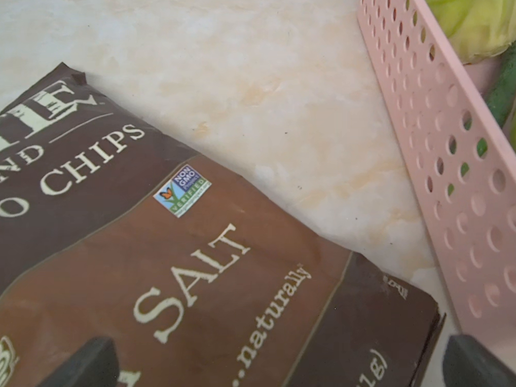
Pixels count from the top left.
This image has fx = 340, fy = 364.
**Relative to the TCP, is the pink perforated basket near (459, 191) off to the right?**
yes

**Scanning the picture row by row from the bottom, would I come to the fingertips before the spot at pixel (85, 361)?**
no

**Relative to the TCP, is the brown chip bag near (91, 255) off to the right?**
no

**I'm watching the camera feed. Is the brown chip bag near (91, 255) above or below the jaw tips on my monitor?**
above

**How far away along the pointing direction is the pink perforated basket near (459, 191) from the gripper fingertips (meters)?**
0.060m

